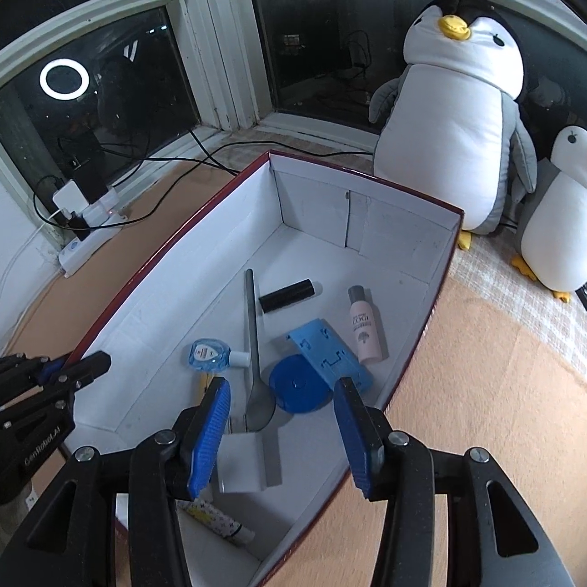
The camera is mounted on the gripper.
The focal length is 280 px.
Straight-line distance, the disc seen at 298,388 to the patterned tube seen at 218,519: 12 cm.
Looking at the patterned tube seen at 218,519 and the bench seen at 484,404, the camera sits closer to the patterned tube.
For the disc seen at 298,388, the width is 4 cm.
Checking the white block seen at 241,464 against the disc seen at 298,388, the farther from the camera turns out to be the disc.
